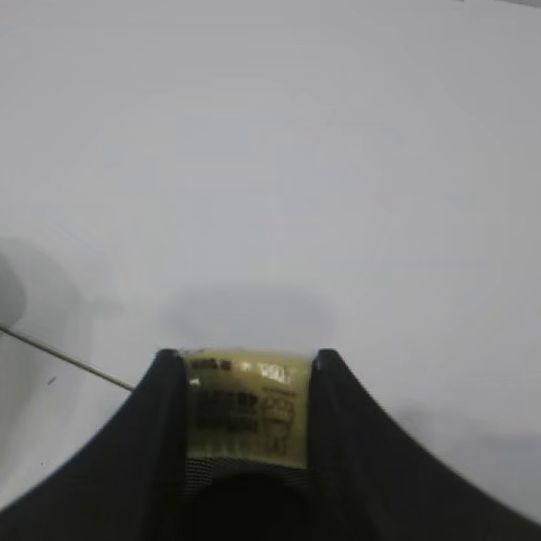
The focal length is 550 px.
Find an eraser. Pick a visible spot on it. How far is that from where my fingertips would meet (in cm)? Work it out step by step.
Where the fingertips would meet: pixel (245, 364), depth ~ 12.1 cm
Eraser: pixel (246, 411), depth ~ 11.3 cm
Ahead = object depth - fingertip depth = 11.3 - 12.1 = -0.8 cm
Right of the fingertips ~ 0.0 cm
Down from the fingertips ~ 0.8 cm
Straight-line distance = sqrt(ahead**2 + right**2 + down**2) = sqrt((-0.8)**2 + 0.0**2 + 0.8**2) = 1.1 cm
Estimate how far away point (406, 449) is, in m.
0.078
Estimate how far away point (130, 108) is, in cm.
47.5
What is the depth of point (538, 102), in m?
0.472
